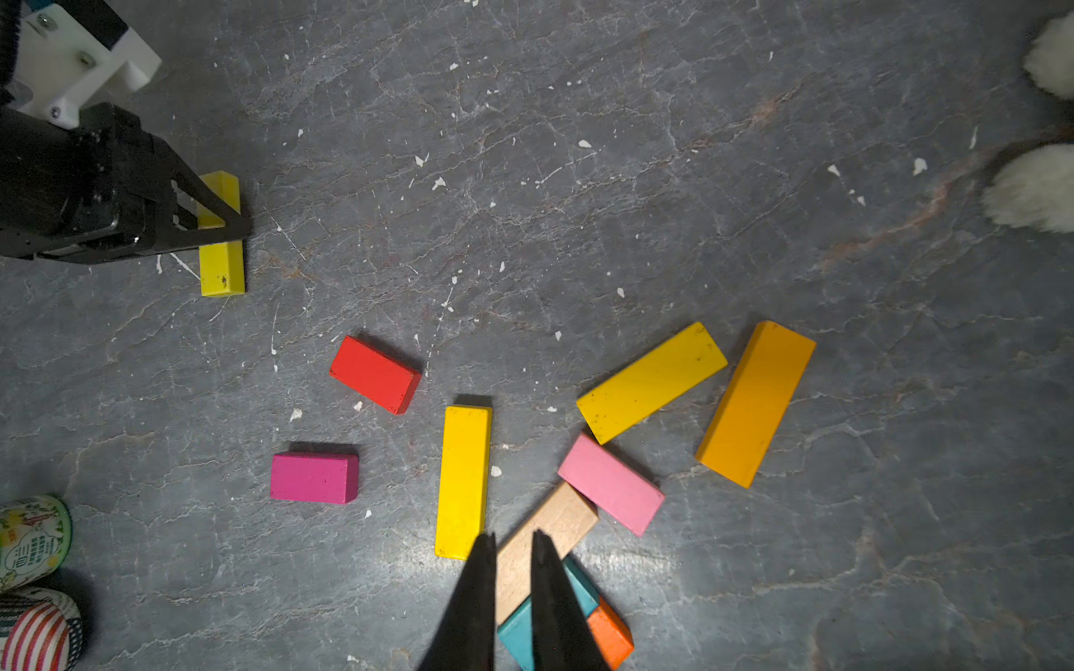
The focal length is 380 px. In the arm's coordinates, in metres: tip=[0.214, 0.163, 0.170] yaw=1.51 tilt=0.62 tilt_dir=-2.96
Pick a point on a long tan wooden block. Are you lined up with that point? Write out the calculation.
Long tan wooden block: pixel (557, 510)
Spot straight below the gripper: (563, 451)
Gap right in the image ≈ -0.003 m
Gap up in the image ≈ -0.032 m
Image right, in the arm's axes = (cos(yaw), sin(yaw)) = (cos(1.51), sin(1.51)) = (0.061, 0.998)
Image up, in the arm's axes = (-sin(yaw), cos(yaw)) = (-0.998, 0.061)
Move = gap right · image right + gap up · image up = -0.003 · (0.061, 0.998) + (-0.032) · (-0.998, 0.061) = (0.032, -0.005) m
New position = tip + move = (0.214, 0.163) + (0.032, -0.005) = (0.246, 0.158) m
Distance to move = √(0.032² + (-0.005)²) = 0.032 m
Lined up (within 0.02 m)? 0.032 ≥ 0.02, so no
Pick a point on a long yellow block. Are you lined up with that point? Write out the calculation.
Long yellow block: pixel (463, 481)
Spot straight below the gripper: (563, 451)
Gap right in the image ≈ -0.065 m
Gap up in the image ≈ -0.018 m
Image right, in the arm's axes = (cos(yaw), sin(yaw)) = (cos(1.51), sin(1.51)) = (0.061, 0.998)
Image up, in the arm's axes = (-sin(yaw), cos(yaw)) = (-0.998, 0.061)
Move = gap right · image right + gap up · image up = -0.065 · (0.061, 0.998) + (-0.018) · (-0.998, 0.061) = (0.014, -0.066) m
New position = tip + move = (0.214, 0.163) + (0.014, -0.066) = (0.228, 0.097) m
Distance to move = √(0.014² + (-0.066)²) = 0.067 m
Lined up (within 0.02 m)? 0.067 ≥ 0.02, so no
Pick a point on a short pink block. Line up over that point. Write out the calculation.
Short pink block: pixel (610, 483)
Spot straight below the gripper: (563, 451)
Gap right in the image ≈ 0.030 m
Gap up in the image ≈ -0.015 m
Image right, in the arm's axes = (cos(yaw), sin(yaw)) = (cos(1.51), sin(1.51)) = (0.061, 0.998)
Image up, in the arm's axes = (-sin(yaw), cos(yaw)) = (-0.998, 0.061)
Move = gap right · image right + gap up · image up = 0.030 · (0.061, 0.998) + (-0.015) · (-0.998, 0.061) = (0.017, 0.029) m
New position = tip + move = (0.214, 0.163) + (0.017, 0.029) = (0.231, 0.192) m
Distance to move = √(0.017² + 0.029²) = 0.034 m
Lined up already (within 0.02 m)? 0.034 ≥ 0.02, so no
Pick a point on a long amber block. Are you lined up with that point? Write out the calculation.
Long amber block: pixel (754, 404)
Spot straight below the gripper: (563, 451)
Gap right in the image ≈ 0.115 m
Gap up in the image ≈ 0.031 m
Image right, in the arm's axes = (cos(yaw), sin(yaw)) = (cos(1.51), sin(1.51)) = (0.061, 0.998)
Image up, in the arm's axes = (-sin(yaw), cos(yaw)) = (-0.998, 0.061)
Move = gap right · image right + gap up · image up = 0.115 · (0.061, 0.998) + 0.031 · (-0.998, 0.061) = (-0.024, 0.117) m
New position = tip + move = (0.214, 0.163) + (-0.024, 0.117) = (0.190, 0.280) m
Distance to move = √((-0.024)² + 0.117²) = 0.119 m
Lined up (within 0.02 m)? 0.119 ≥ 0.02, so no
